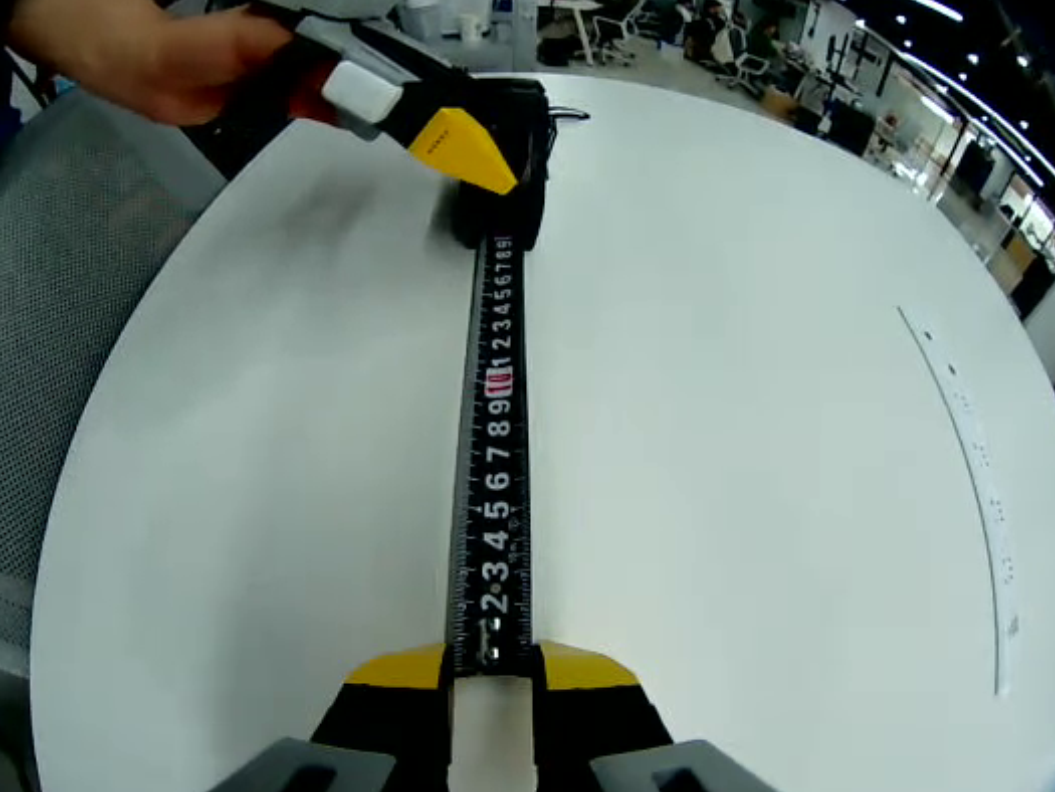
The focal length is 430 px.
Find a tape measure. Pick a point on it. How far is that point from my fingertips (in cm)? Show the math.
Where the fingertips would meet: pixel (494, 639), depth: about 12.5 cm
Tape measure: pixel (491, 585), depth: about 11.8 cm
Ahead = object depth - fingertip depth = 11.8 - 12.5 = -0.7 cm
Right of the fingertips: about -0.1 cm
Down from the fingertips: about -2.1 cm
Straight-line distance = sqrt(ahead^2 + right^2 + down^2) = sqrt((-0.7)^2 + (-0.1)^2 + (-2.1)^2) = 2.2 cm
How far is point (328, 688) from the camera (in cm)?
12.1
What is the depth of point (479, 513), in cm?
12.8
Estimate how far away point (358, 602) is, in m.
0.14
